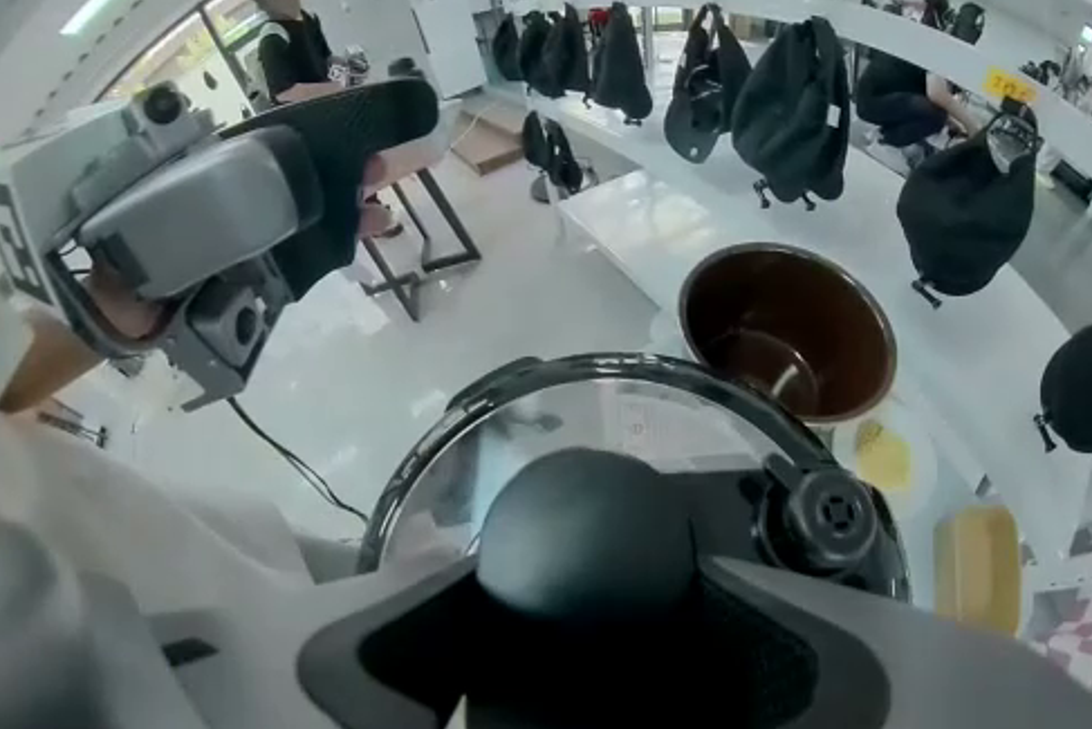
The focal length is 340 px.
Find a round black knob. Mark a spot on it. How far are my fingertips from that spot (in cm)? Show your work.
Where the fingertips would meet: at (571, 554), depth ≈ 10.7 cm
Round black knob: at (579, 532), depth ≈ 9.5 cm
Forward = object depth - fingertip depth = 9.5 - 10.7 = -1.2 cm
Right of the fingertips ≈ 0.3 cm
Down from the fingertips ≈ -1.3 cm
Total distance = sqrt(forward^2 + right^2 + down^2) = sqrt((-1.2)^2 + 0.3^2 + (-1.3)^2) = 1.8 cm
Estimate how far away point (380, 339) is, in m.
1.45
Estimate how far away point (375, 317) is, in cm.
153.3
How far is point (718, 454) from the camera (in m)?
0.14
